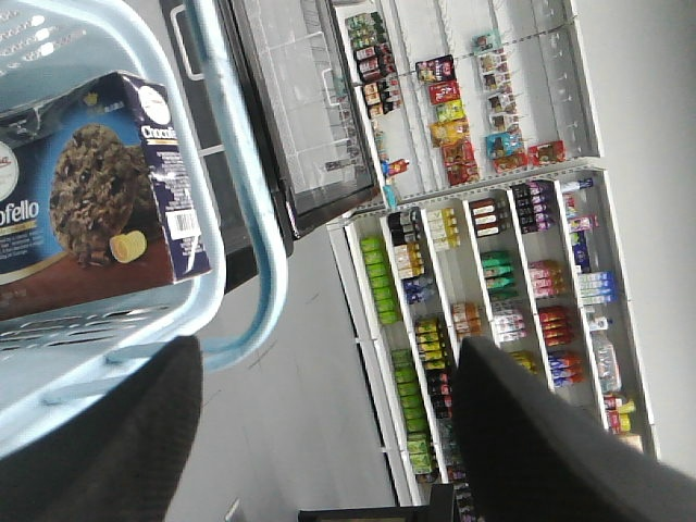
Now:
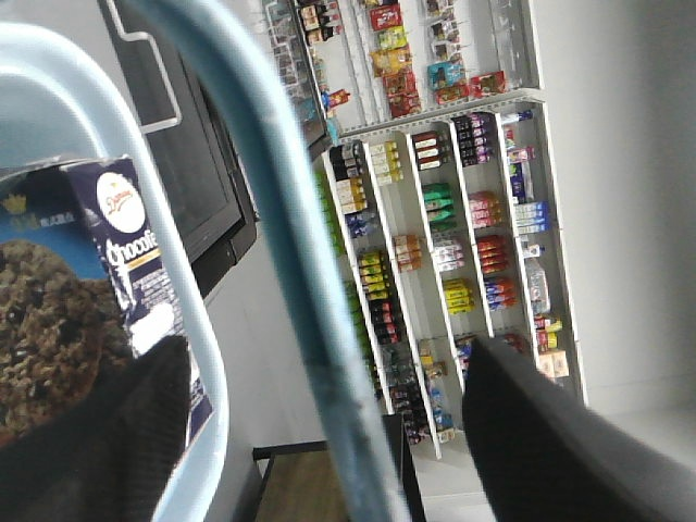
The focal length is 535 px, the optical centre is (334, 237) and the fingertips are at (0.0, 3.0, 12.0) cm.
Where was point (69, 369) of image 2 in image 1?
[114, 210]
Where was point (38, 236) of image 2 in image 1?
[102, 120]
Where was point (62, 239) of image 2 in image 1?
[116, 121]
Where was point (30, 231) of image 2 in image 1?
[98, 116]
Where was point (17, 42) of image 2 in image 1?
[102, 4]
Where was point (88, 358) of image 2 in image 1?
[126, 202]
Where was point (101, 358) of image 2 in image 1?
[134, 201]
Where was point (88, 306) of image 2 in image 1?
[129, 166]
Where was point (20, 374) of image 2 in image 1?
[84, 215]
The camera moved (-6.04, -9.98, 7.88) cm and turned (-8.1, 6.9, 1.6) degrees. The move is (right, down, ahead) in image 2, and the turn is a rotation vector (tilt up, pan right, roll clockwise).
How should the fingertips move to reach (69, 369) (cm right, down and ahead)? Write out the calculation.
Same point in image 1: (114, 210)
Lens distortion: small
Without the rotation = (114, 210) rotated by (8.1, -6.9, -1.6) degrees = (28, 137)
Parallax in y = 137 - 369 = -232 px
Pixels from centre = 137 - 237 = -100 px
Depth = (focal length * move down - pixels from centre * move ahead) / parallax = (535 * (-9.98) - (-100) * 7.88) / (-232) = (-5339.3 - (-788)) / (-232) = -4551.3 / (-232) = 19.6 cm
Right of the camera = (x - centre x) * depth / focal length = (69 - 334) * 19.6 / 535 = -9.7 cm
Down from the camera = (y - centre y) * depth / focal length = (369 - 237) * 19.6 / 535 = 4.8 cm
Offset = (right, down, depth) - fingertips = (-9.7, 4.8, 19.6) - (0.0, 3.0, 12.0) = (-9.7, 1.8, 7.6) cm
Would the fingertips close on that exact spot? no
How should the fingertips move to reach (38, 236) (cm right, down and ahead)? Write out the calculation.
Same point in image 1: (102, 120)
Lens distortion: small
Without the rotation = (102, 120) rotated by (8.1, -6.9, -1.6) degrees = (4, 35)
Parallax in y = 35 - 236 = -201 px
Pixels from centre = 35 - 237 = -202 px
Depth = (focal length * move down - pixels from centre * move ahead) / parallax = (535 * (-9.98) - (-202) * 7.88) / (-201) = (-5339.3 - (-1591.76)) / (-201) = -3747.54 / (-201) = 18.6 cm
Right of the camera = (x - centre x) * depth / focal length = (38 - 334) * 18.6 / 535 = -10.3 cm
Down from the camera = (y - centre y) * depth / focal length = (236 - 237) * 18.6 / 535 = 0.0 cm
Offset = (right, down, depth) - fingertips = (-10.3, 0.0, 18.6) - (0.0, 3.0, 12.0) = (-10.3, -3.0, 6.6) cm
Would the fingertips close on that exact spot? no
